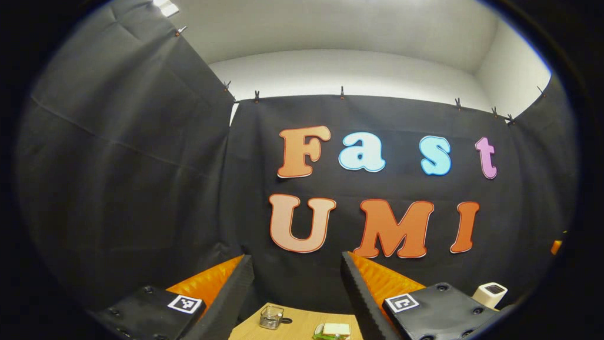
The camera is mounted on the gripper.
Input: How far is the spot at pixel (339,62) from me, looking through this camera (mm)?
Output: Somewhere near 2053 mm.
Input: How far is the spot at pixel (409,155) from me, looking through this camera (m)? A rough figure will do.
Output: Maybe 0.82 m.
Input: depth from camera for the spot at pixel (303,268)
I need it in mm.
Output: About 790 mm.
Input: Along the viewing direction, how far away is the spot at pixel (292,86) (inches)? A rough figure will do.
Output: I'd say 81 in.
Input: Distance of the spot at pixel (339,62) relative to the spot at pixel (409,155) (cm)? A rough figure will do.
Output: Close to 195 cm.
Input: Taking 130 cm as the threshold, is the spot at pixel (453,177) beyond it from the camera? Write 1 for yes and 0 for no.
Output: 0
